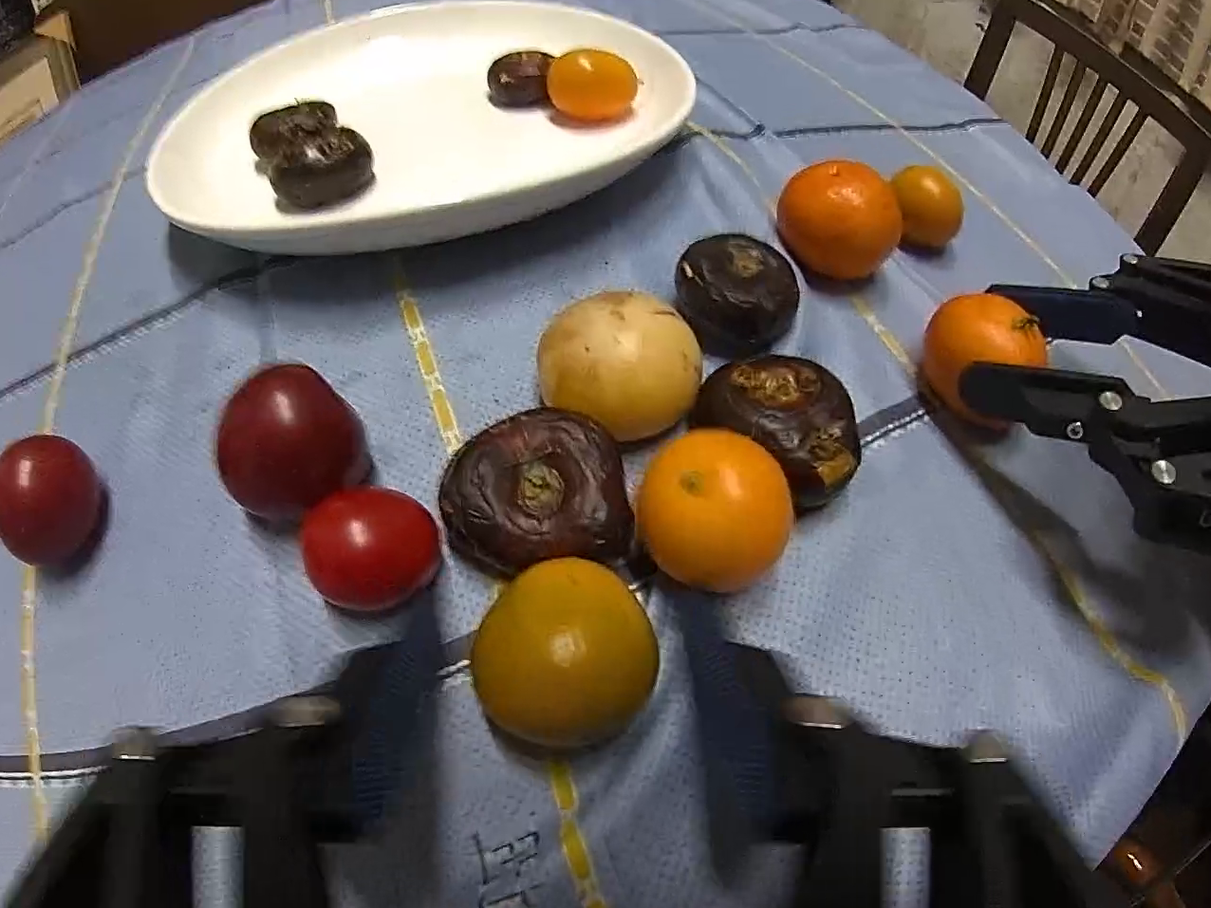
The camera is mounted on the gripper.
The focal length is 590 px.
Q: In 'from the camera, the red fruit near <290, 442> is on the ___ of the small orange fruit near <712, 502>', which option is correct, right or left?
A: left
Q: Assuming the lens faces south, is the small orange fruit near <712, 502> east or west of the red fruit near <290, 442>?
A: west
